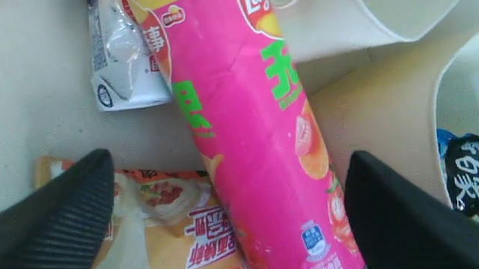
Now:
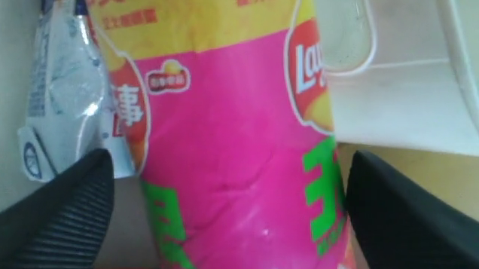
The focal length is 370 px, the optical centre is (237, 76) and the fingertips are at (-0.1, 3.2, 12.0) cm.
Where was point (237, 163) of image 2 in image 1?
[220, 57]
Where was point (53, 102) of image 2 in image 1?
[110, 55]
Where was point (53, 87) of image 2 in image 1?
[109, 46]
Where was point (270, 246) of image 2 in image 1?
[249, 103]
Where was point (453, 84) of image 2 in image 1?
out of view
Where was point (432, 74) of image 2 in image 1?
out of view
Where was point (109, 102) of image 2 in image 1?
[144, 50]
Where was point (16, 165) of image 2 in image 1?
[93, 105]
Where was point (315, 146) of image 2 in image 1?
[268, 45]
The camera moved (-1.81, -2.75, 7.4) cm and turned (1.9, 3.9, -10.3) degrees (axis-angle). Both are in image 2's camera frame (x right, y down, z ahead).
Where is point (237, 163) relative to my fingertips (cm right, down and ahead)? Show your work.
Match in image 1: (220, 57)
Lens distortion: small
With the camera's turn undone = (220, 57) rotated by (-1.9, -3.9, 10.3) degrees = (197, 64)
Shift in y = 64 − 163 = -99 px
Pixels from centre = 64 − 76 = -12 px
Depth = (focal length × move down − pixels from centre × move ahead) / shift = (370 × (-2.75) − (-12) × 7.4) / (-99) = (-1017.5 − (-88.8)) / (-99) = -928.7 / (-99) = 9.4 cm
Right of the camera = (x − centre x) × depth / focal length = (237 − 237) × 9.4 / 370 = 0.0 cm
Down from the camera = (y − centre y) × depth / focal length = (163 − 76) × 9.4 / 370 = 2.2 cm
From the fingertips = (right, down, depth) − fingertips = (0.0, 2.2, 9.4) − (-0.1, 3.2, 12.0) = (0.1, -1.0, -2.6) cm
Between the fingers? no
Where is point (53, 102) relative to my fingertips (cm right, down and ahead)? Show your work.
Match in image 1: (110, 55)
Lens distortion: small
With the camera's turn undone = (110, 55) rotated by (-1.9, -3.9, 10.3) degrees = (87, 42)
Shift in y = 42 − 102 = -60 px
Pixels from centre = 42 − 76 = -34 px
Depth = (focal length × move down − pixels from centre × move ahead) / shift = (370 × (-2.75) − (-34) × 7.4) / (-60) = (-1017.5 − (-251.6)) / (-60) = -765.9 / (-60) = 12.8 cm
Right of the camera = (x − centre x) × depth / focal length = (53 − 237) × 12.8 / 370 = -6.4 cm
Down from the camera = (y − centre y) × depth / focal length = (102 − 76) × 12.8 / 370 = 0.9 cm
From the fingertips = (right, down, depth) − fingertips = (-6.4, 0.9, 12.8) − (-0.1, 3.2, 12.0) = (-6.3, -2.3, 0.8) cm
Between the fingers? no
